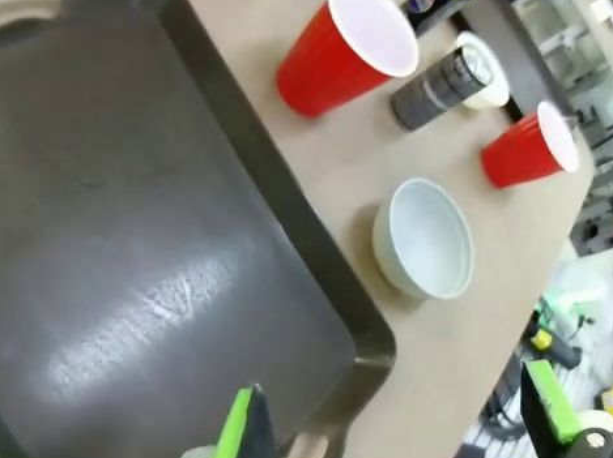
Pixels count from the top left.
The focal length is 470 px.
How wide does the can seen at x=462, y=72 measure?
=> 46 mm
How big is the can seen at x=462, y=72 along its longest side?
=> 117 mm
I'm curious how long the red cup seen at x=345, y=65 is.
=> 123 mm
